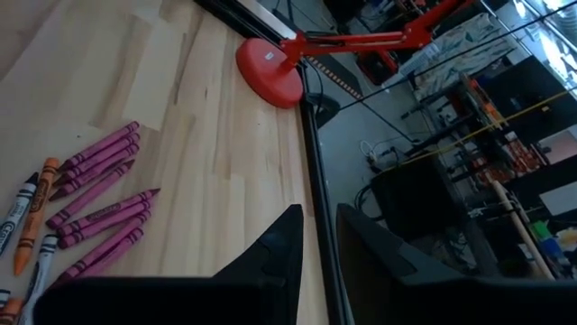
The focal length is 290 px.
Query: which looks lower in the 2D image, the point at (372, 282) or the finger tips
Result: The point at (372, 282)
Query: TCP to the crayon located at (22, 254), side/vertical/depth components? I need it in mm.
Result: Left by 197 mm, down by 73 mm, forward by 70 mm
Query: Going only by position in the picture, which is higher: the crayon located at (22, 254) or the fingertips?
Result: The fingertips
